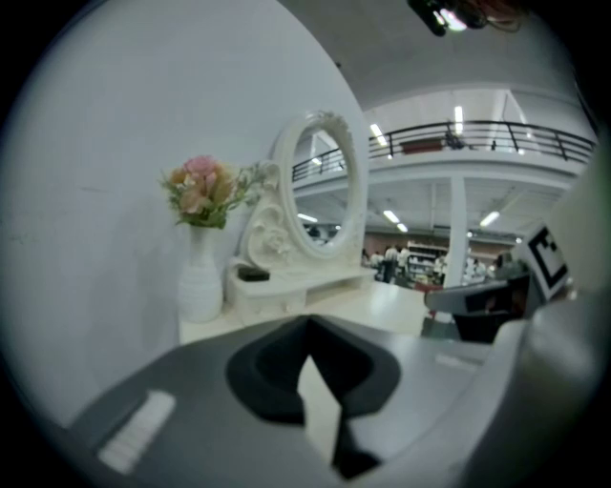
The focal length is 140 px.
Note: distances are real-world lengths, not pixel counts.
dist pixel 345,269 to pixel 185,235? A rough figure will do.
67 centimetres
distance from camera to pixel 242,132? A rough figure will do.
35 centimetres
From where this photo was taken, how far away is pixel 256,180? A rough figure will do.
26 centimetres
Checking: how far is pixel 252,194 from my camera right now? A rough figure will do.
27 centimetres
